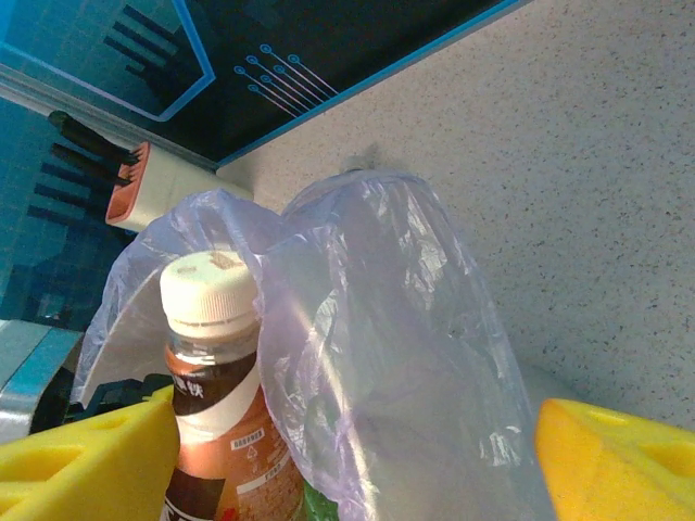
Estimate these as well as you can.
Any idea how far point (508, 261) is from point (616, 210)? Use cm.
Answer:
It comes to 9.8 centimetres.
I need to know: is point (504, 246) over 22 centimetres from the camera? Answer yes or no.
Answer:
yes
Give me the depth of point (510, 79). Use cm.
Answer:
Somewhere near 45.7 centimetres.
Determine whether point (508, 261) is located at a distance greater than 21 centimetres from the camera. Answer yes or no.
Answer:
yes
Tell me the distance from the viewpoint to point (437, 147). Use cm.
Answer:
About 50.7 centimetres from the camera.
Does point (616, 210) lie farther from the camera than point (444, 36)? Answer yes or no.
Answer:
no
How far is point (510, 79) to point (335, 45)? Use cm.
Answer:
Estimated: 27.2 centimetres.
